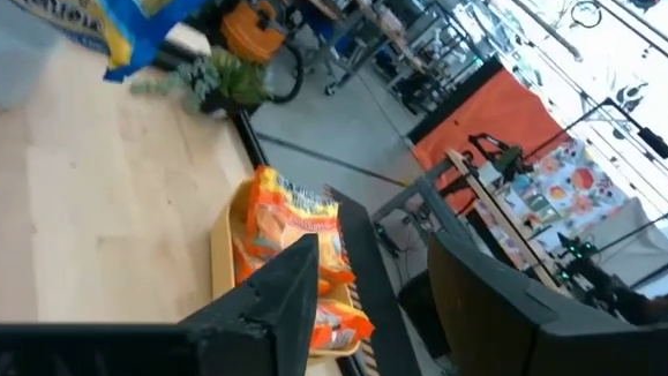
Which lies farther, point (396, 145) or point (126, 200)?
point (396, 145)

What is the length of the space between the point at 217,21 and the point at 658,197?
15.559 ft

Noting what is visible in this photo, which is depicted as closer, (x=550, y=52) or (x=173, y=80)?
(x=173, y=80)

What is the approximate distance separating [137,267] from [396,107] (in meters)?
5.484

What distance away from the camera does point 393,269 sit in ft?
8.954

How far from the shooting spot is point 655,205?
3992 mm

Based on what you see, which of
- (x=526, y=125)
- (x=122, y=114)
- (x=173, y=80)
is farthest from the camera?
(x=526, y=125)

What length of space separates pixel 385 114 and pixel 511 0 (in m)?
2.159

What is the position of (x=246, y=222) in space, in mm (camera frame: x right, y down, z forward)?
(-98, 38, 418)

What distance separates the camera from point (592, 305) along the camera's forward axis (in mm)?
2456

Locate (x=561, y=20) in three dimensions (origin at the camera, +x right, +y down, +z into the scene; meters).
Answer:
(2.666, -1.969, 4.282)

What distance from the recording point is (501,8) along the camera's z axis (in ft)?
15.373

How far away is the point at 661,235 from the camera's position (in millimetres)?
4179

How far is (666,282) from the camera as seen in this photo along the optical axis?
13.529 feet

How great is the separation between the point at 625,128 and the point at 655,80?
21.40 inches

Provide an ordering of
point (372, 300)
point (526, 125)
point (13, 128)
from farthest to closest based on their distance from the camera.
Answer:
point (526, 125) > point (372, 300) > point (13, 128)

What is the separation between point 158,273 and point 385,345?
6.319 ft

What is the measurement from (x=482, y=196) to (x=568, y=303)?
267.4 centimetres

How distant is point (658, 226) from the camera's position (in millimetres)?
4195

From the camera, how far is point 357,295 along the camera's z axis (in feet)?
7.114

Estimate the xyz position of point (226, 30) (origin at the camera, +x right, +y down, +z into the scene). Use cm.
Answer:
(-80.4, -118.2, 277.0)

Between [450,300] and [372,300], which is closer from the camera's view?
[450,300]

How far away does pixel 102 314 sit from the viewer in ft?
0.994
